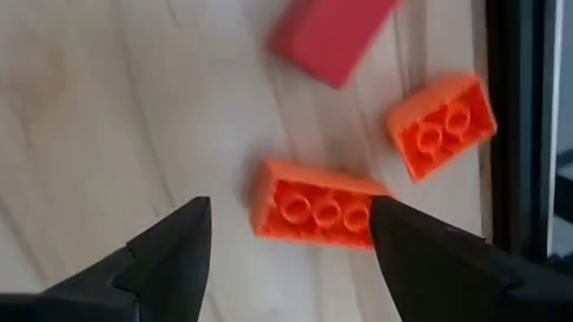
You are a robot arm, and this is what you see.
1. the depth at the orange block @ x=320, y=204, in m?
0.182m
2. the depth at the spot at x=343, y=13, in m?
0.144m
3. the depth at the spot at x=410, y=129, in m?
0.185m
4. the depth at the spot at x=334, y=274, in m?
0.228m
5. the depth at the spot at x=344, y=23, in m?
0.146m
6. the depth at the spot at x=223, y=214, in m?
0.194m
